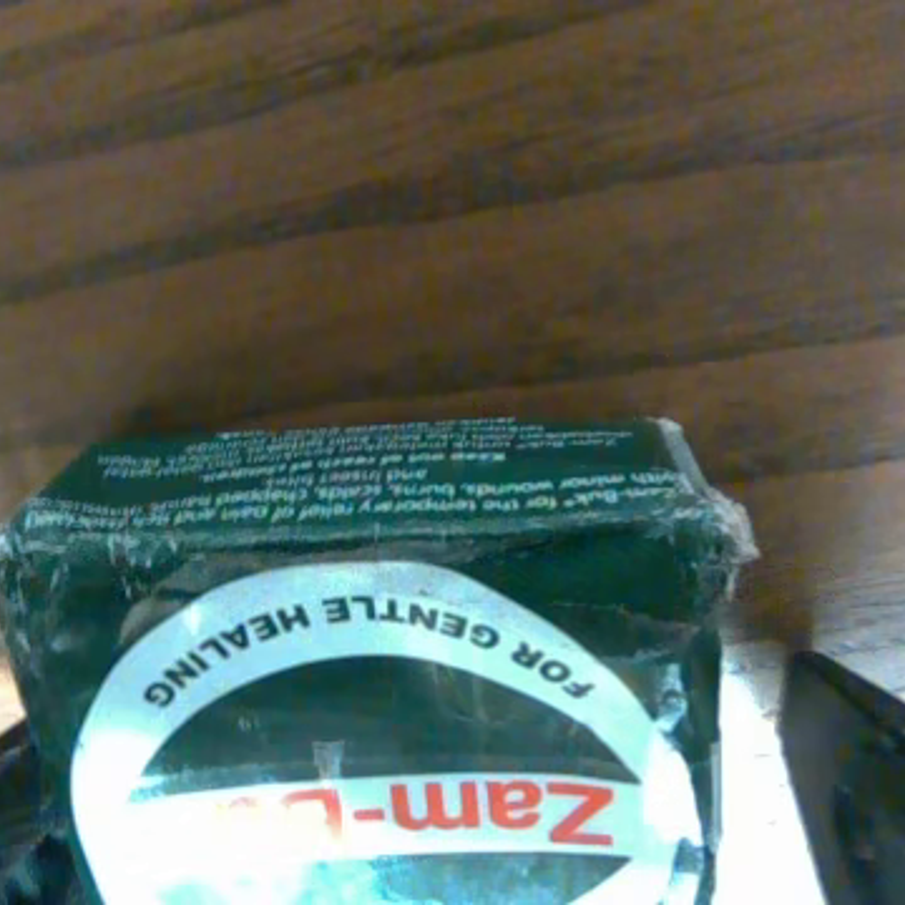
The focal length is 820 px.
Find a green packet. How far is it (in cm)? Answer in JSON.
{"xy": [363, 632], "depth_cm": 6.6}
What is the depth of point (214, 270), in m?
0.082
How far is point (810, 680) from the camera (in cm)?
8.6
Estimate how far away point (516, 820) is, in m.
0.070
